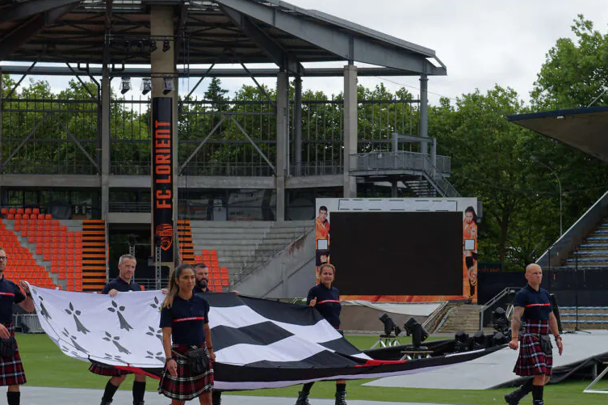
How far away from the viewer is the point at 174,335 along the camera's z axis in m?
10.9

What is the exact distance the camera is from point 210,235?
2217 inches

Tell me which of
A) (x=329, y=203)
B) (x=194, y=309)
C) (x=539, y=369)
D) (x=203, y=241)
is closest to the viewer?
(x=194, y=309)

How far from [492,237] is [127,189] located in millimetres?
28581

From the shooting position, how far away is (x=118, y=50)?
57.3 m

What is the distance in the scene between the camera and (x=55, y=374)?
23.8m

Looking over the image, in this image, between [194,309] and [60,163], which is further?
[60,163]

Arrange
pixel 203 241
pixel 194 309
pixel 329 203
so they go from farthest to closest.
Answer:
pixel 203 241, pixel 329 203, pixel 194 309

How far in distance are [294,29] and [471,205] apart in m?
13.6

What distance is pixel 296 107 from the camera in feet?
192

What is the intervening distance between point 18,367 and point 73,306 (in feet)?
6.09

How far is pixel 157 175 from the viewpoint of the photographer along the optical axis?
48326 millimetres

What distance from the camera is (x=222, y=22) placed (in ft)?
173

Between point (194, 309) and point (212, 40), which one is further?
point (212, 40)

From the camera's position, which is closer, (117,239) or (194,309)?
(194,309)

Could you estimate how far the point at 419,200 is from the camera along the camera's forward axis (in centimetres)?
4243

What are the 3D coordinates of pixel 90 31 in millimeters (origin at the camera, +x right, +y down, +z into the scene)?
(-9928, -7900, 54264)

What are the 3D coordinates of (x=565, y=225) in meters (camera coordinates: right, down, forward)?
(15.23, 1.37, 68.32)

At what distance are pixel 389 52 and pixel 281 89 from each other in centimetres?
599

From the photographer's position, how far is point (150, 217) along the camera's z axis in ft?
182

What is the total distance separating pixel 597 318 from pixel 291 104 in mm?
32830

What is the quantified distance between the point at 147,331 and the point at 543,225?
2457 inches

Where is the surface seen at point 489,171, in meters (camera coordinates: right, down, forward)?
(11.91, -1.96, 75.31)
